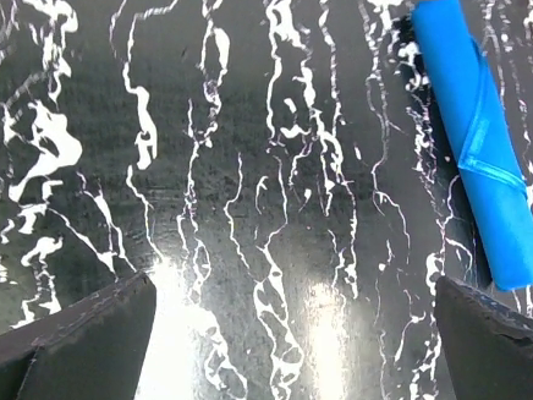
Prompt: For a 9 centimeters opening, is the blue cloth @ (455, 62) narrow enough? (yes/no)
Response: yes

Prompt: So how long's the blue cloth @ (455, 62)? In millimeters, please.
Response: 265 millimeters

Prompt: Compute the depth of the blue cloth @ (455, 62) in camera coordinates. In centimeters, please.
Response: 40.9 centimeters

